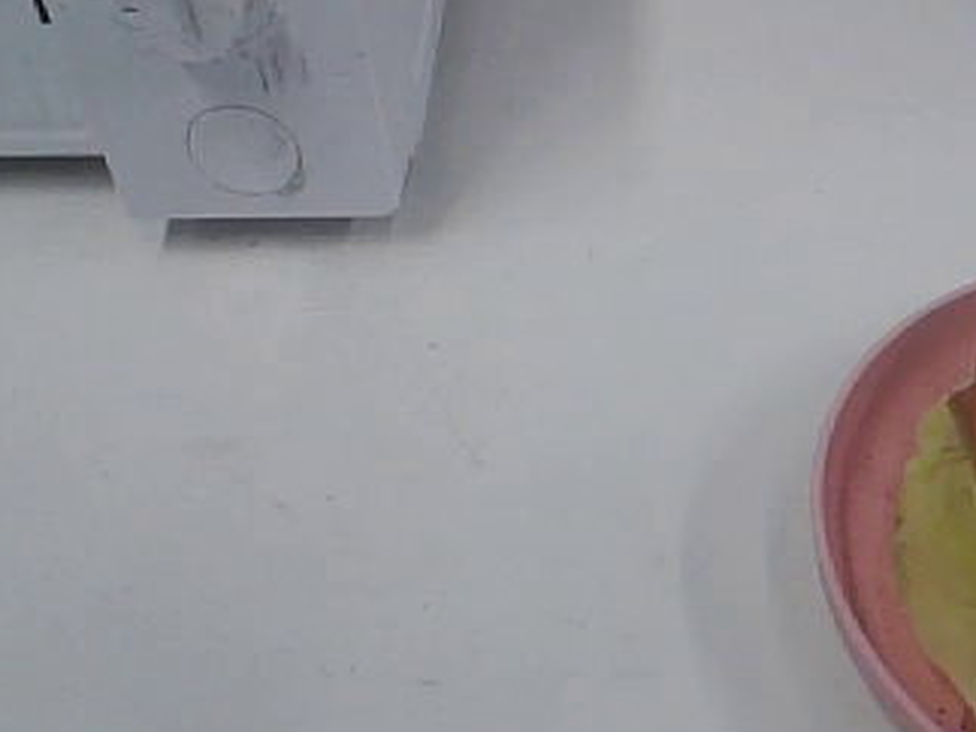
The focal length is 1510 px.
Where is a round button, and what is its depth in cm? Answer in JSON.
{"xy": [246, 152], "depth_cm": 49.7}
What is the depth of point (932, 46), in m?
0.61
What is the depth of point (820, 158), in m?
0.57
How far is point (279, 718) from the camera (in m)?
0.41
